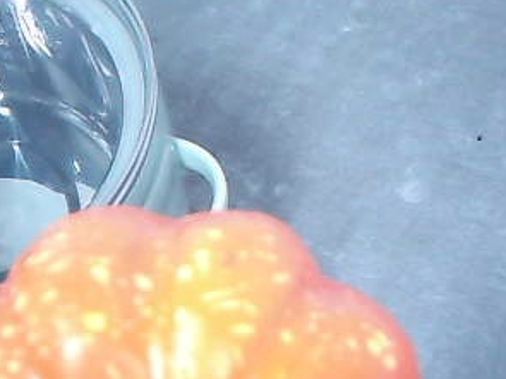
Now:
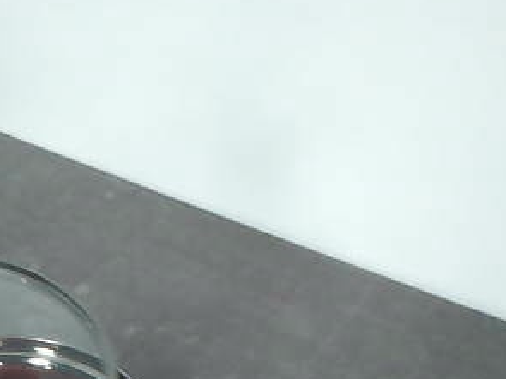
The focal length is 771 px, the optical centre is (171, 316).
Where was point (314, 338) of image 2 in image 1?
out of view
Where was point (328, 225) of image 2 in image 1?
out of view
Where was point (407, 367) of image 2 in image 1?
out of view
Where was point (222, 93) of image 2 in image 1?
out of view
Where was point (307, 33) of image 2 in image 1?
out of view
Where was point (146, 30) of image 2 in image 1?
out of view
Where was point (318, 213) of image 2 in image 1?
out of view
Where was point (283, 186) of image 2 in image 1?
out of view
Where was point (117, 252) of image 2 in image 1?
out of view
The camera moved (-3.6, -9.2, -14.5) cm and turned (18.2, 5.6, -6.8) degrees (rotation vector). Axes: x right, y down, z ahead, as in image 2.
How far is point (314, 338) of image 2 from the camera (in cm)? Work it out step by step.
Match in image 1: out of view, so can't triangulate
Depth ≈ 77.5 cm
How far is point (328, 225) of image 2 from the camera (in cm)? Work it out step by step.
Match in image 1: out of view, so can't triangulate
Depth ≈ 85.3 cm
